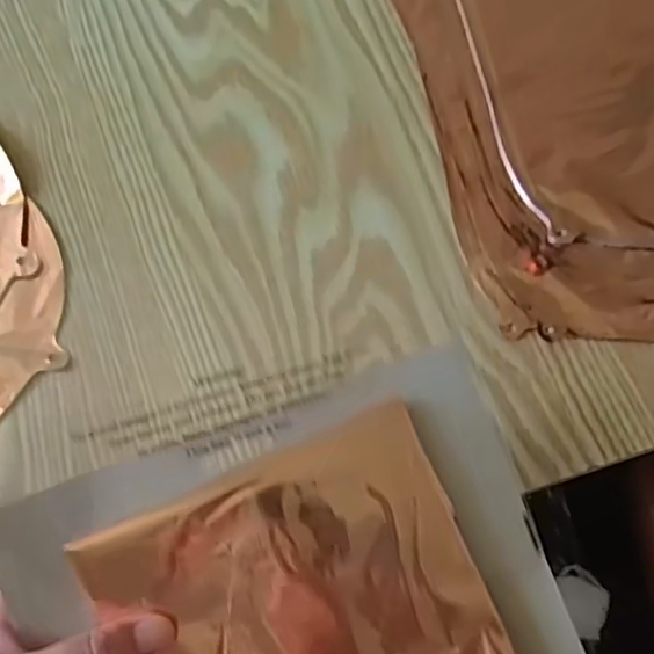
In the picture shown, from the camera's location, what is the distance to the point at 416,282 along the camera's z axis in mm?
369

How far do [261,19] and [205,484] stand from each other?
27.8cm

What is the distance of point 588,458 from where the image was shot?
34.2 cm

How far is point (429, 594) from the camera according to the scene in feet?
0.859

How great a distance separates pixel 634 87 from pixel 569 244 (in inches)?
3.76

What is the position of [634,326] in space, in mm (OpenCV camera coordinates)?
(147, 2, 366)

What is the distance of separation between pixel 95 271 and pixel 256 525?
0.554 ft

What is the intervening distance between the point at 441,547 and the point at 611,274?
0.591ft

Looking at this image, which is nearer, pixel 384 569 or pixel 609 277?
pixel 384 569

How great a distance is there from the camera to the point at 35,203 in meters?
0.369

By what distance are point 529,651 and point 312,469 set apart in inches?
4.13

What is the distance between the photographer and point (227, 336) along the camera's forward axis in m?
0.351

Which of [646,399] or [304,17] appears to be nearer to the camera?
[646,399]

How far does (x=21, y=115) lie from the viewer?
389 mm

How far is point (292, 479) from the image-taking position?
264mm

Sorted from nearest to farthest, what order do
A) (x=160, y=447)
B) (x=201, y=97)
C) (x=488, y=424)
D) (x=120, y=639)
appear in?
(x=120, y=639) < (x=160, y=447) < (x=488, y=424) < (x=201, y=97)

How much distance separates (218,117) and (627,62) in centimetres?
21.8

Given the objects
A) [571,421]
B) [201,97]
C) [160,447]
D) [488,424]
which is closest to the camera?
[160,447]

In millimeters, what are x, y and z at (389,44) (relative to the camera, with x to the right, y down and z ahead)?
(31, -149, 421)

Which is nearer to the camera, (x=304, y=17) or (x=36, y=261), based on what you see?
(x=36, y=261)

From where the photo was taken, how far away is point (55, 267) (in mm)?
357

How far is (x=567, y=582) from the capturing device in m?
0.529

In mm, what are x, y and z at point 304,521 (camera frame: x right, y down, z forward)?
(-9, 73, 262)
